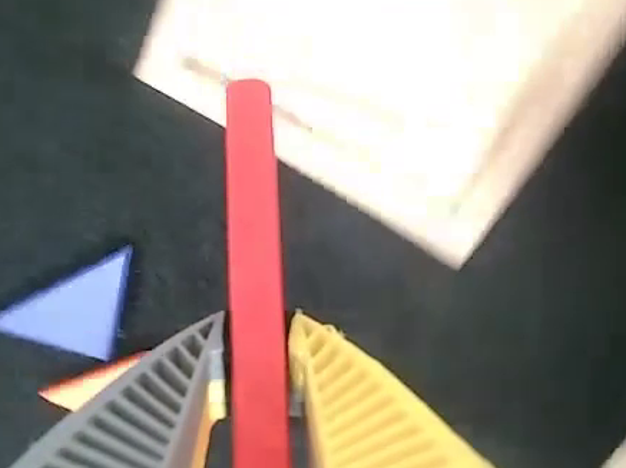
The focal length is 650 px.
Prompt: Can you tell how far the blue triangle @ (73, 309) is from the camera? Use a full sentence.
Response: The range from the camera to the blue triangle @ (73, 309) is 24.3 centimeters.

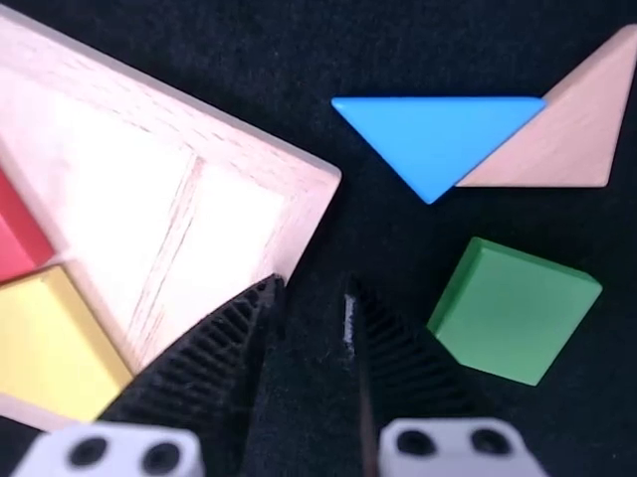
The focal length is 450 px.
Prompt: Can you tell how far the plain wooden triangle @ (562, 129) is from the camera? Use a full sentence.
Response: The range from the camera to the plain wooden triangle @ (562, 129) is 10.3 centimeters.

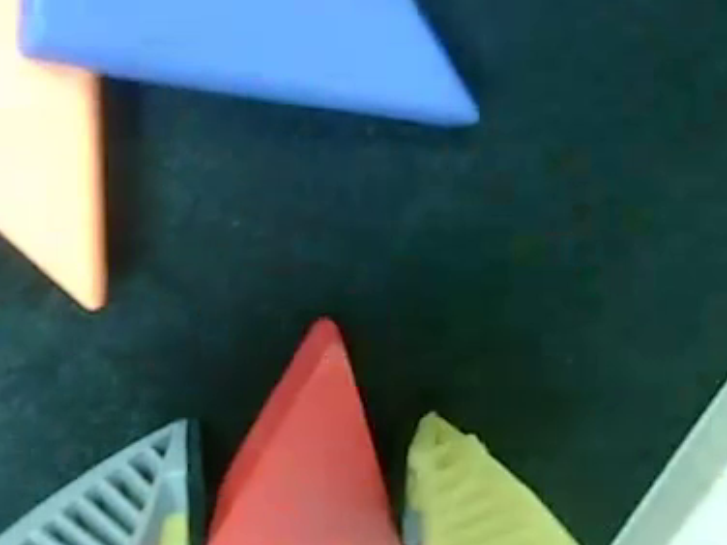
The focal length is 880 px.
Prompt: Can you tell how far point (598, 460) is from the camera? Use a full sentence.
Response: The range from the camera to point (598, 460) is 12.4 centimeters.

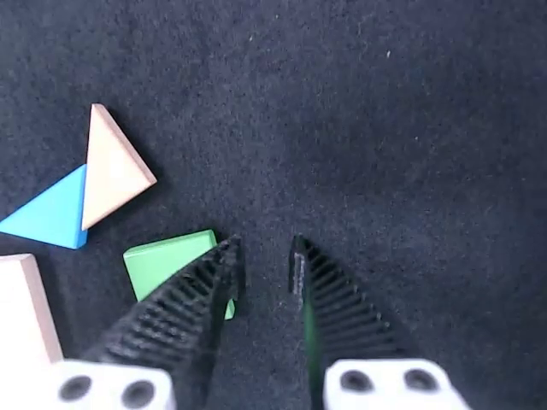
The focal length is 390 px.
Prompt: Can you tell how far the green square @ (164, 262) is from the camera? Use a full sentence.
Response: The range from the camera to the green square @ (164, 262) is 15.0 centimeters.

